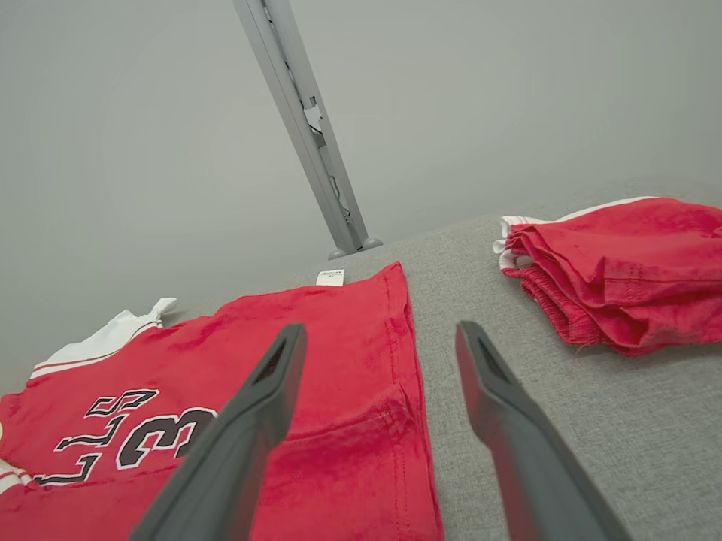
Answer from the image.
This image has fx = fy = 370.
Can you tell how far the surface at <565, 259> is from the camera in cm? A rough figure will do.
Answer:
~22 cm
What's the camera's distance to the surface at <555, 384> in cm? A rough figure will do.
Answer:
~20 cm
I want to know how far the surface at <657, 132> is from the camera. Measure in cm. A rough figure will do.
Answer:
~62 cm
